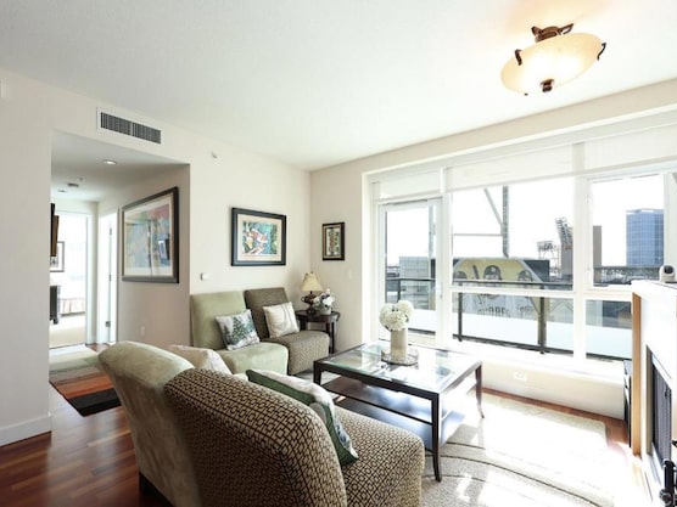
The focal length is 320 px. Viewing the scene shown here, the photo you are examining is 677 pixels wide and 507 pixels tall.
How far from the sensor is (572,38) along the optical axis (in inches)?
65.0

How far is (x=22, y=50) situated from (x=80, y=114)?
596 mm

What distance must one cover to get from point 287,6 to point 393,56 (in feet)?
2.48

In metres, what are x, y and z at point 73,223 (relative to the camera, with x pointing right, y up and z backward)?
(-5.71, 0.65, -6.79)

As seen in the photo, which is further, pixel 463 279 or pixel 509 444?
pixel 463 279

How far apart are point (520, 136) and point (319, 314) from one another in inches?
112

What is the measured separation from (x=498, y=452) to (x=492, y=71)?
261 centimetres

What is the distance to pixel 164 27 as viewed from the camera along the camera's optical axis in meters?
1.83

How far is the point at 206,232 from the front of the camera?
348 cm

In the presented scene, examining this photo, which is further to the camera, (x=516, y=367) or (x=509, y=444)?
(x=516, y=367)

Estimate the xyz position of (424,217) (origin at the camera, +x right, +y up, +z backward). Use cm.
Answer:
(104, 44, -396)

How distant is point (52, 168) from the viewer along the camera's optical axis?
344 cm

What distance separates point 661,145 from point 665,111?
26 centimetres

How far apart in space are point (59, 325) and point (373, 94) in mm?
7224

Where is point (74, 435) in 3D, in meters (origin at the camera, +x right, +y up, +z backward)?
(-1.93, -1.34, -2.31)

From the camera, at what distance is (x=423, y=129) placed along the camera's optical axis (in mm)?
3298

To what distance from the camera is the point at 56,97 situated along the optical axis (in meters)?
2.45

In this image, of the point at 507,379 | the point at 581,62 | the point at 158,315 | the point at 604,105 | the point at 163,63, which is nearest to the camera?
the point at 581,62

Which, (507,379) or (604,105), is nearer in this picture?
(604,105)

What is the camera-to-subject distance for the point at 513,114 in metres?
2.99

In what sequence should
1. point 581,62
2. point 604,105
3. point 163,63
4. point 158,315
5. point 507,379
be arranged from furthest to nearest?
point 158,315
point 507,379
point 604,105
point 163,63
point 581,62

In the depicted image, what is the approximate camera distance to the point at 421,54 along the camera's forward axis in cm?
210

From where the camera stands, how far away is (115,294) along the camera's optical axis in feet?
15.5
